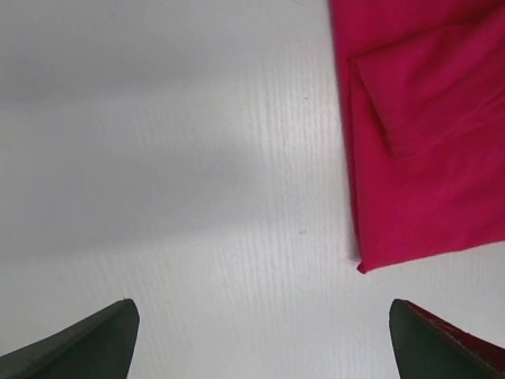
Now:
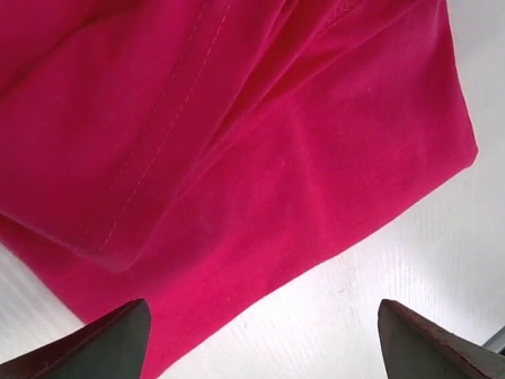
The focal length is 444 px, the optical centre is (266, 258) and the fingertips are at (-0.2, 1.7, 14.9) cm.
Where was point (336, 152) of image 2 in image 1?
out of view
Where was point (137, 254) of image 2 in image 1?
[409, 156]
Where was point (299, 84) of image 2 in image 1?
out of view
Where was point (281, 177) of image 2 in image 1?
out of view
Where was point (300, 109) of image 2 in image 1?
out of view
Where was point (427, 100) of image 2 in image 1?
out of view
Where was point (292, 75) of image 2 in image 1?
out of view
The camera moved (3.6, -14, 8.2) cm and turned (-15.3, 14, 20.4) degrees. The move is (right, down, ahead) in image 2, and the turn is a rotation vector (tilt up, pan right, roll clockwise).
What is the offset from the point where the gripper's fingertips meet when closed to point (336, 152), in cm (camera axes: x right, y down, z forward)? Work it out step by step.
Same point in image 1: out of view, so can't triangulate
Depth by eye ≈ 19.5 cm
Right of the camera = (x − centre x) × depth / focal length = (336 − 266) × 19.5 / 444 = 3.1 cm
Down from the camera = (y − centre y) × depth / focal length = (152 − 258) × 19.5 / 444 = -4.7 cm
From the fingertips = (right, down, depth) − fingertips = (3.1, -4.7, 19.5) − (-0.2, 1.7, 14.9) = (3.3, -6.4, 4.6) cm
Between the fingers? no
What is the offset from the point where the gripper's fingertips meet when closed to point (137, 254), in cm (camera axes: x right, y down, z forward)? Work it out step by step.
Same point in image 1: (409, 156)
Lens distortion: small
Corrected for the turn = (409, 156) rotated by (15.3, -14, -20.4) degrees = (238, -1)
Parallax in y = -1 − 254 = -255 px
Pixels from centre = -1 − 258 = -259 px
Depth = (focal length × move down − pixels from centre × move ahead) / parallax = (444 × (-14) − (-259) × 8.2) / (-255) = (-6216 − (-2123.8)) / (-255) = -4092.2 / (-255) = 16.0 cm
Right of the camera = (x − centre x) × depth / focal length = (137 − 266) × 16.0 / 444 = -4.6 cm
Down from the camera = (y − centre y) × depth / focal length = (254 − 258) × 16.0 / 444 = -0.1 cm
From the fingertips = (right, down, depth) − fingertips = (-4.6, -0.1, 16.0) − (-0.2, 1.7, 14.9) = (-4.4, -1.8, 1.1) cm
Between the fingers? no
